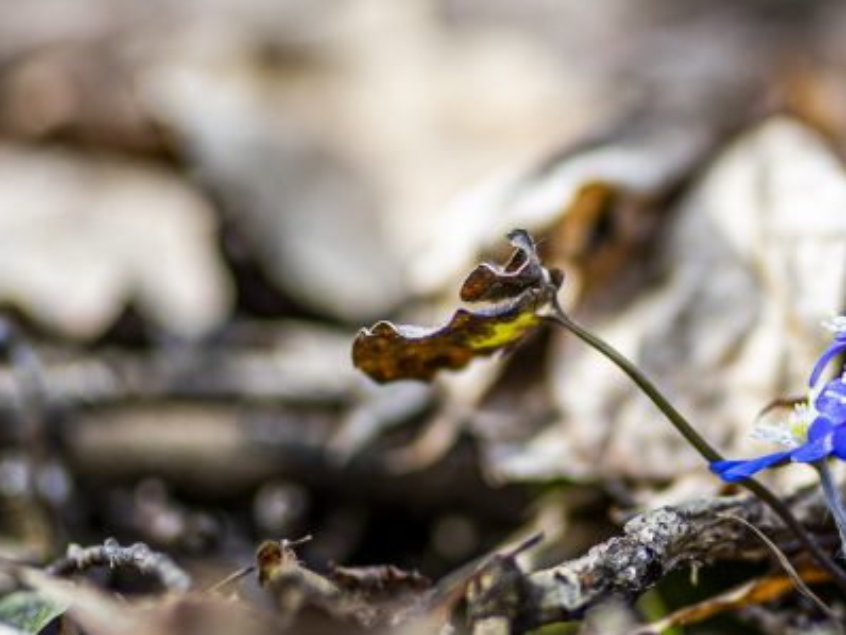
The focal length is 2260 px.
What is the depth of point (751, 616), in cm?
34.6
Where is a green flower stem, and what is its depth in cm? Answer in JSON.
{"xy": [700, 442], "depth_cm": 33.0}
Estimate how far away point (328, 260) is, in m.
0.478
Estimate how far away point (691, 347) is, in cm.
39.6
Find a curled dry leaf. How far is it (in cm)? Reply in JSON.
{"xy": [725, 306], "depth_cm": 39.9}
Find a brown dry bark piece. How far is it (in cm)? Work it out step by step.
Pixel: (619, 565)
Edge pixels: (470, 616), (819, 498)
Apparent span = √((819 − 470)² + (616 − 498)²) = 368 px
Actual span ≈ 5.4 cm
Depth = focal length × actual span ÷ apparent span = 2260 × 5.4 ÷ 368 = 33.2 cm
